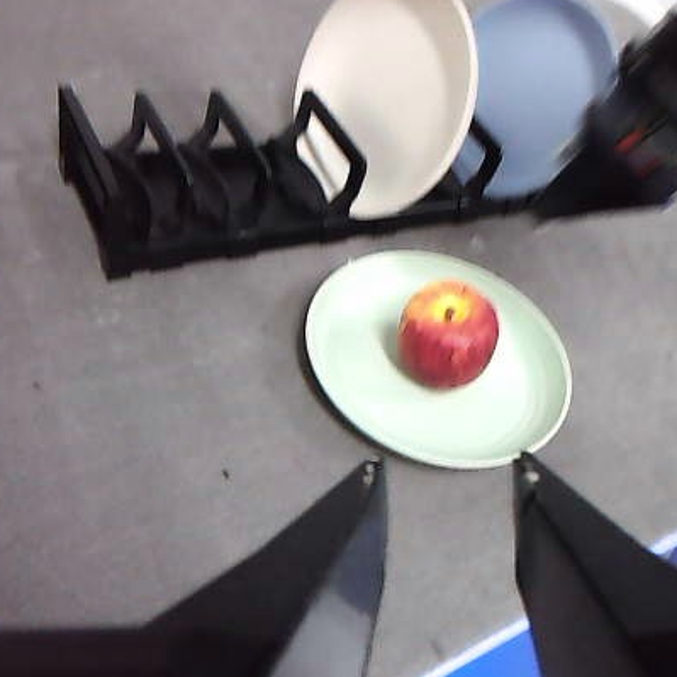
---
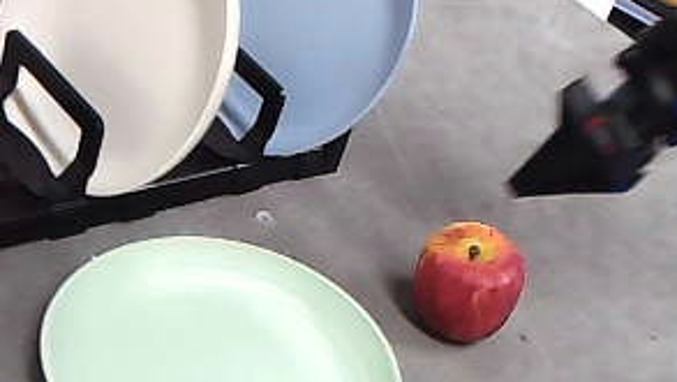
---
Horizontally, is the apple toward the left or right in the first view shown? right
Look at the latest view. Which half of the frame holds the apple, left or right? right
